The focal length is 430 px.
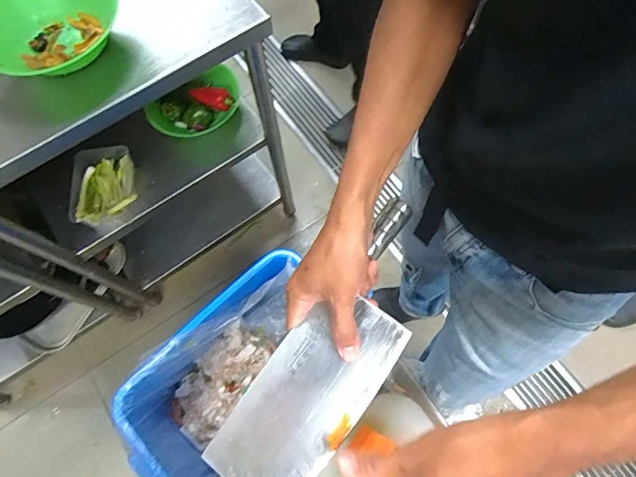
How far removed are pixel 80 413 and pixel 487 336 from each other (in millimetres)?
1137

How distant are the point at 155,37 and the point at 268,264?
0.686 meters

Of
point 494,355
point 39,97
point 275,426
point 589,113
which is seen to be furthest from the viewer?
point 39,97

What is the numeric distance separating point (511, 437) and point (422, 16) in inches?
13.62

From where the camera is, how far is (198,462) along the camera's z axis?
2.705ft

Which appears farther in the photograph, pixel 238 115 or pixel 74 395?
pixel 74 395

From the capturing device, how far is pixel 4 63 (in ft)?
2.024

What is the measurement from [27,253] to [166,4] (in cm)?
68.0

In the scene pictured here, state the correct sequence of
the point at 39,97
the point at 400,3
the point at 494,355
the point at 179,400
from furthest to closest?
the point at 179,400
the point at 39,97
the point at 494,355
the point at 400,3

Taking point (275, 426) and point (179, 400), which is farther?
point (179, 400)

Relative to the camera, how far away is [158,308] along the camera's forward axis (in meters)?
1.343

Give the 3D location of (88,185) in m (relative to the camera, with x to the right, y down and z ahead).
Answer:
(-0.495, -0.115, 0.926)

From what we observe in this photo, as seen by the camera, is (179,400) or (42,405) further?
(42,405)

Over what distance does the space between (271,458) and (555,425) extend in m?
0.243

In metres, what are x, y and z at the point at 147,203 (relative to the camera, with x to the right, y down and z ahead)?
(-0.373, -0.078, 0.940)

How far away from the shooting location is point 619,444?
290 millimetres

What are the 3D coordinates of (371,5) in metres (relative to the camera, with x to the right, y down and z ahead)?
(0.136, -0.590, 1.063)

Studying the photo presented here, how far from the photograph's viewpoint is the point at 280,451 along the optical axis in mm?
407

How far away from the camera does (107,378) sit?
1.274m

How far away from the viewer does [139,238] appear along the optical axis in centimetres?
124.4

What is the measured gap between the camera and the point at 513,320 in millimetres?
568

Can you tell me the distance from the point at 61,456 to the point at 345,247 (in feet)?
3.893

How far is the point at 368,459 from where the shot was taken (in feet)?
1.173
